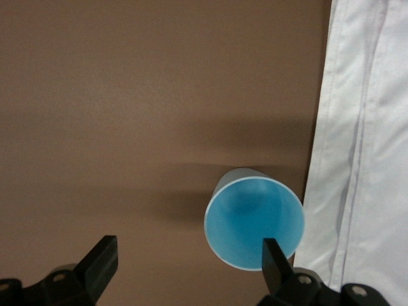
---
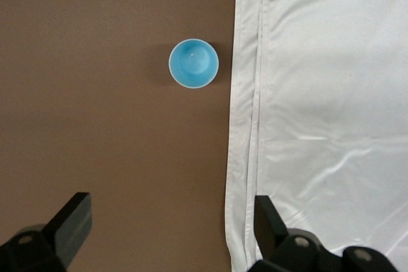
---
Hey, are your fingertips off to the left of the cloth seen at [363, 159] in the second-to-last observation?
yes

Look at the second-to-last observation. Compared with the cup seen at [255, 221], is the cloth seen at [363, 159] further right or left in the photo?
right

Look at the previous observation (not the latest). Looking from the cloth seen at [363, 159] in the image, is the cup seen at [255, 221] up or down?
down

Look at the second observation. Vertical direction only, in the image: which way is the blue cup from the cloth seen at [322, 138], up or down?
up

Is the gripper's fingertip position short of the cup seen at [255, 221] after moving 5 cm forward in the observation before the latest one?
yes

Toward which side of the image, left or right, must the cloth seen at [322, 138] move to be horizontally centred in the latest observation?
left

